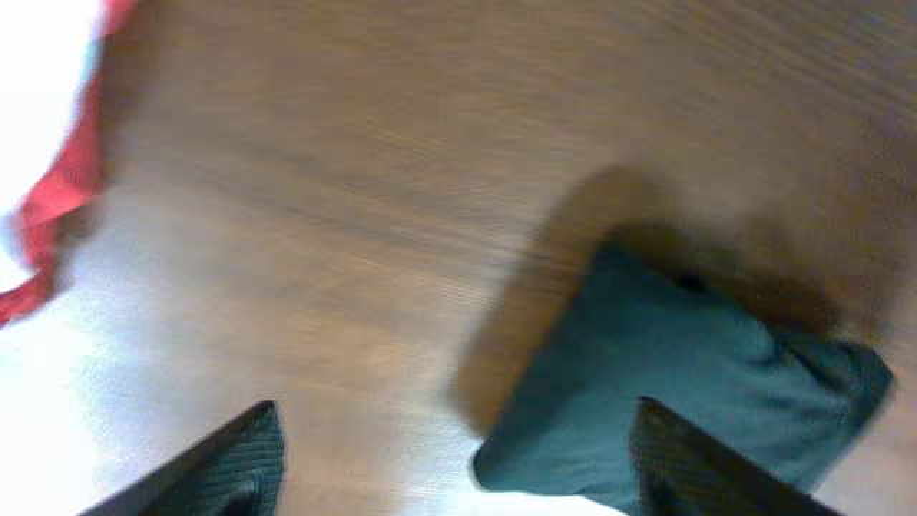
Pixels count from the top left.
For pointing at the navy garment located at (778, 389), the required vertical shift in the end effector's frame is down.
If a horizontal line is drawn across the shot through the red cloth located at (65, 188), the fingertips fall below it.
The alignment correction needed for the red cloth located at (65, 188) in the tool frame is 18.6 cm to the left and 0.6 cm up.
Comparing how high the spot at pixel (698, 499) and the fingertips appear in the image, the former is lower.
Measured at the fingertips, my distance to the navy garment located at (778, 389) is 29.4 cm.
